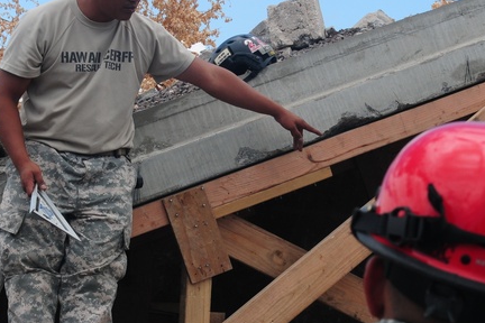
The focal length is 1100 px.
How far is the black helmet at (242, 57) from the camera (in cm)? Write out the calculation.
Edges: (208, 59), (277, 59)
Actual size ≈ 39.2 cm
Size in pixels = 277 − 208 = 69 px
Depth = focal length × actual size ÷ size in pixels = 1100 × 39.2 ÷ 69 = 624.9 cm
